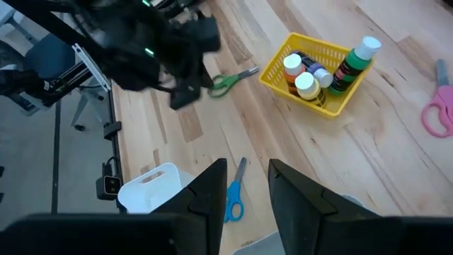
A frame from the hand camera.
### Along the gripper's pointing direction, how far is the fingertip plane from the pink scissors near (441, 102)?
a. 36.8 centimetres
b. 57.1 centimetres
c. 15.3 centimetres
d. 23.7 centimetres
d

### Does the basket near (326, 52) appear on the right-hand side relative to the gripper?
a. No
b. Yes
b

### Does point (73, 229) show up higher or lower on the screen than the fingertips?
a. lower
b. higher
a

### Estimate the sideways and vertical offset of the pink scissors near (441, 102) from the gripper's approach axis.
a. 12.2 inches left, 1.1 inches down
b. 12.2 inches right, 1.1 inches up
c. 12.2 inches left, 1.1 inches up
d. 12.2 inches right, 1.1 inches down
d

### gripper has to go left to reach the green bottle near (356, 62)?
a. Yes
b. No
b

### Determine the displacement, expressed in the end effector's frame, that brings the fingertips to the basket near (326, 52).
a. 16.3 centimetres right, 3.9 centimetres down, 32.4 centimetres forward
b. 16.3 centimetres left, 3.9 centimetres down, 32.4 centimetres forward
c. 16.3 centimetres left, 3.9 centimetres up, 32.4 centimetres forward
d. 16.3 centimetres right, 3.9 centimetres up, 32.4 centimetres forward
d

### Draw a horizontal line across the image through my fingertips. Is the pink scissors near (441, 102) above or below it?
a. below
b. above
b

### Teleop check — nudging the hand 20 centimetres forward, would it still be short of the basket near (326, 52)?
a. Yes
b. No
a

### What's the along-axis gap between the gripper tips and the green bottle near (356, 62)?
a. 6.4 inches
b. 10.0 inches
b

